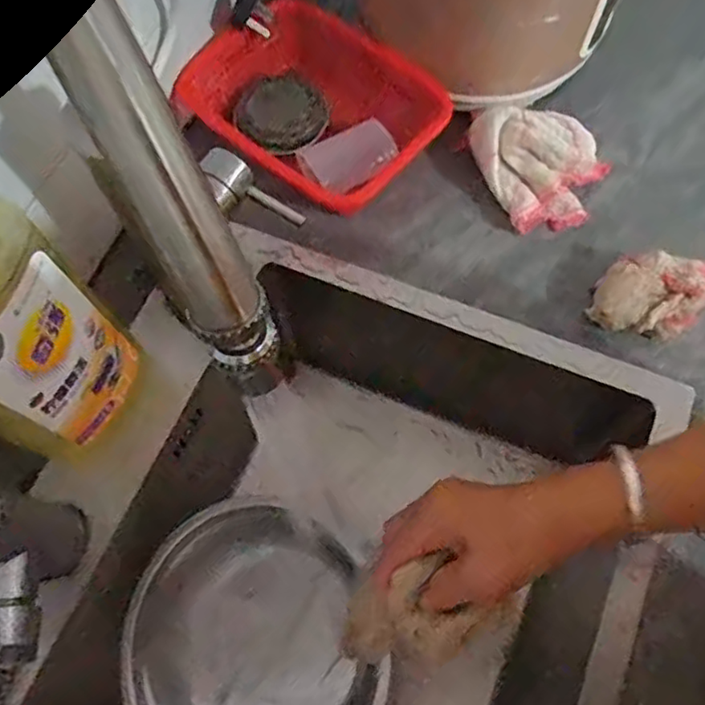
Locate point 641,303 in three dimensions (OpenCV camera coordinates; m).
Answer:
(0.218, -0.037, 0.479)

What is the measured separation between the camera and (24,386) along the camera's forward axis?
36.5 centimetres

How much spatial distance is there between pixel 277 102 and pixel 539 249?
26.5 cm

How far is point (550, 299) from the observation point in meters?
0.521

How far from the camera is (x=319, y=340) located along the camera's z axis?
0.677 meters

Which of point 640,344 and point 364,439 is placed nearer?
point 640,344

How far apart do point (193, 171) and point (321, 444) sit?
1.753 ft

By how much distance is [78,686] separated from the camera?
1.750 feet

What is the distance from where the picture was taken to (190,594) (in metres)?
0.513

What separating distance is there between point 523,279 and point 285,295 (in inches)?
9.90

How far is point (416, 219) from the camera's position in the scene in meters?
0.546

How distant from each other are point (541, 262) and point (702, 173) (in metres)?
0.178

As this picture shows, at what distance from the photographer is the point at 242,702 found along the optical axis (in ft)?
1.619

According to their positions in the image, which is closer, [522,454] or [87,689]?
[87,689]

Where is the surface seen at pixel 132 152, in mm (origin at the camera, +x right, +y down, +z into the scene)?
(-54, -49, 158)

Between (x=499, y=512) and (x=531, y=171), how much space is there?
11.66 inches

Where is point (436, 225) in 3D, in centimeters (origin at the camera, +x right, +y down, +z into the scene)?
(7.2, -10.9, 54.4)

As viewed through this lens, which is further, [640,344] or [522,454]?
[522,454]

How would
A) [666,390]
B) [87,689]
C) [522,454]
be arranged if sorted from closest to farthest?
[666,390]
[87,689]
[522,454]

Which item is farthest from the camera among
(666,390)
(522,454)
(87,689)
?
(522,454)

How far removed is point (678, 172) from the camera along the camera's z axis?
567 millimetres

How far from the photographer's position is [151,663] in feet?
1.587

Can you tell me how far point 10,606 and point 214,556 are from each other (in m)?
0.178
